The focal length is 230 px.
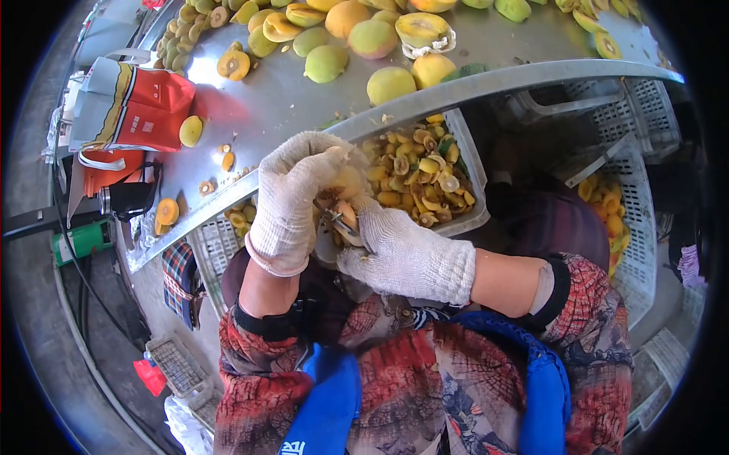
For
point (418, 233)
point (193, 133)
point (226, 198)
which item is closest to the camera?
point (418, 233)

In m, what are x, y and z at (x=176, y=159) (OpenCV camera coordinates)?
(-0.432, -0.157, 0.407)

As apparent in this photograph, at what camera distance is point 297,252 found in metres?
0.18

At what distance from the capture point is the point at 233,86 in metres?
0.34

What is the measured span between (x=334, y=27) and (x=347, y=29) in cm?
2.5

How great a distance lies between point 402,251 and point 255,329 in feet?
0.53

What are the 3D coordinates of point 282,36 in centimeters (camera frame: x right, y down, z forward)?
(-11.6, -28.6, 25.0)

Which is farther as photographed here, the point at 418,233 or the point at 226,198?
the point at 226,198

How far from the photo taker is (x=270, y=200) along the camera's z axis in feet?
0.51

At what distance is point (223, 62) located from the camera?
0.913 feet

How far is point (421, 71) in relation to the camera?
0.22 meters

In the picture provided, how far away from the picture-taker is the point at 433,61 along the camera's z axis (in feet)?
0.70

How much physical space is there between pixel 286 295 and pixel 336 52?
304 millimetres

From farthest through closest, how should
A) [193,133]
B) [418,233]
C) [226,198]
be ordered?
[193,133], [226,198], [418,233]

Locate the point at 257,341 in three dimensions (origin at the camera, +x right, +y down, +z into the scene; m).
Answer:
(-0.102, 0.117, 0.198)

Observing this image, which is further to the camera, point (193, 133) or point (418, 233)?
point (193, 133)

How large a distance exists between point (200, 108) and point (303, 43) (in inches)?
11.07

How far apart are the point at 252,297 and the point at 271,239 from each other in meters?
0.07

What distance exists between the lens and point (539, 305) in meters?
0.14

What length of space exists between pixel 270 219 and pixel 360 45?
0.24 metres

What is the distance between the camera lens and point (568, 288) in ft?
0.44

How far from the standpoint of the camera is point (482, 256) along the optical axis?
0.553ft
